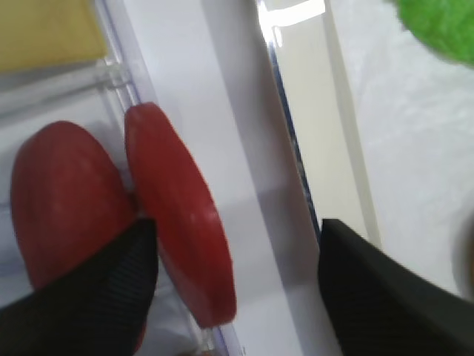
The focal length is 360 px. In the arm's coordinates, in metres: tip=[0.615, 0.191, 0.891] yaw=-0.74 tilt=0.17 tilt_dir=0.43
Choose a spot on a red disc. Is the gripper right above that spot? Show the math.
Red disc: at (173, 193)
Where the gripper would land: (230, 190)
Offset right in the image ≈ -0.020 m
Offset up in the image ≈ 0.021 m
Image right, in the arm's axes = (cos(yaw), sin(yaw)) = (cos(-0.74), sin(-0.74)) = (0.738, -0.674)
Image up, in the arm's axes = (-sin(yaw), cos(yaw)) = (0.674, 0.738)
Move = offset right × image right + offset up × image up = -0.020 × (0.738, -0.674) + 0.021 × (0.674, 0.738) = (-0.001, 0.029) m
Goal = tip + move = (0.615, 0.191) + (-0.001, 0.029) = (0.614, 0.220) m
Length of the move = √((-0.001)² + 0.029²) = 0.029 m
Lined up (within 0.02 m)? 0.029 ≥ 0.02, so no
